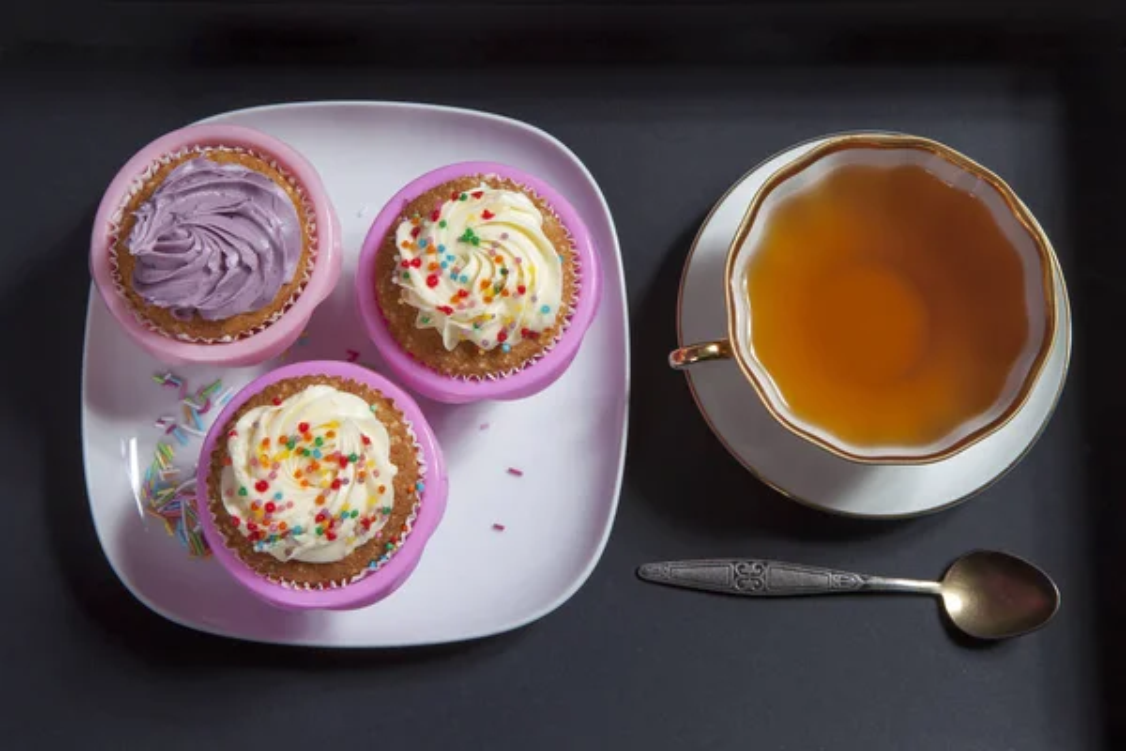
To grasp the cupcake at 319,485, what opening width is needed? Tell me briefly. About 0.072 m across.
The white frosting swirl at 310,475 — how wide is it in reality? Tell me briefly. About 0.054 m, judging by the image.
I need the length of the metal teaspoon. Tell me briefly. That's around 0.136 m.
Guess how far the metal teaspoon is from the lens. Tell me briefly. 0.534 m or so.
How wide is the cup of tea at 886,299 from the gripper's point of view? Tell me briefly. Maybe 0.101 m.
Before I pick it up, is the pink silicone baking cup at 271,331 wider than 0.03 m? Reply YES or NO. YES.
